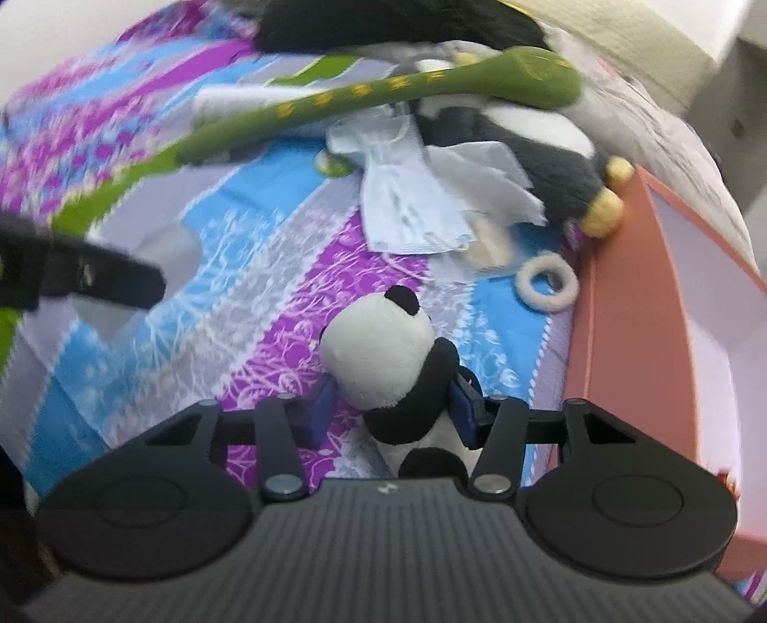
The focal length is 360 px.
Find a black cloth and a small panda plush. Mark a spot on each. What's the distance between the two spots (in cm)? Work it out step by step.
Black cloth: at (291, 24), depth ≈ 45.6 cm
Small panda plush: at (384, 355), depth ≈ 13.6 cm
Gap in the image plane ≈ 51.1 cm
Depth gap = 45.6 − 13.6 = 32.0 cm
Total distance = √(gap in the image plane² + depth gap²) = √(51.1² + 32.0²) = 60.3 cm
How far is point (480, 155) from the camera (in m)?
0.306
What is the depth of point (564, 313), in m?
0.289
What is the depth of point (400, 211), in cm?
30.5
